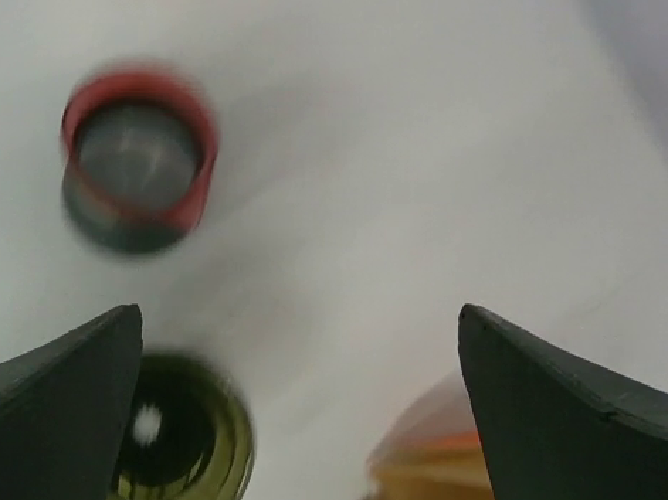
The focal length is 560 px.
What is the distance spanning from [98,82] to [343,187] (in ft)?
0.692

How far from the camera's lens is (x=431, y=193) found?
457mm

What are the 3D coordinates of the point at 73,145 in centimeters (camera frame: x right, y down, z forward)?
(-12.4, -5.0, 25.7)

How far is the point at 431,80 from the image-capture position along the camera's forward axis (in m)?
0.473

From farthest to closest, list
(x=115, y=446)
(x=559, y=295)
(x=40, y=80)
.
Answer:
(x=559, y=295), (x=40, y=80), (x=115, y=446)

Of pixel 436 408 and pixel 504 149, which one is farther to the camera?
pixel 504 149

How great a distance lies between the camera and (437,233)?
45.4 cm

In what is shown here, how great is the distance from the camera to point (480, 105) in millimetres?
487

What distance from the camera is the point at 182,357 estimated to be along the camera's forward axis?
1.190ft

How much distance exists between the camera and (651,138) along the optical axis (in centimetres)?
56.0

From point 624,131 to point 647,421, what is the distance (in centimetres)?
54.7

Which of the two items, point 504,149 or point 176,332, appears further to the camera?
point 504,149

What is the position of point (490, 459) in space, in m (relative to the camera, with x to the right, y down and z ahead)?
(0.035, 0.047, 0.125)

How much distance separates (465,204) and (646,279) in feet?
0.664

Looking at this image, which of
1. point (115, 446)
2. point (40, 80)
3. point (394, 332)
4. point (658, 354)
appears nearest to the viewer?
point (115, 446)

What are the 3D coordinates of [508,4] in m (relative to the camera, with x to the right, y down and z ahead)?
(0.159, -0.225, 0.515)

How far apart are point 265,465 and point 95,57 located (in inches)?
12.08

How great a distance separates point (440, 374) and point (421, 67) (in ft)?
0.832

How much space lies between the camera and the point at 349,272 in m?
0.421

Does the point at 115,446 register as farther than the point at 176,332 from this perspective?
No

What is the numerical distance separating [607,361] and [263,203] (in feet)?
1.101

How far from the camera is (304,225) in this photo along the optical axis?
1.356ft

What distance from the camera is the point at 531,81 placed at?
20.18 inches
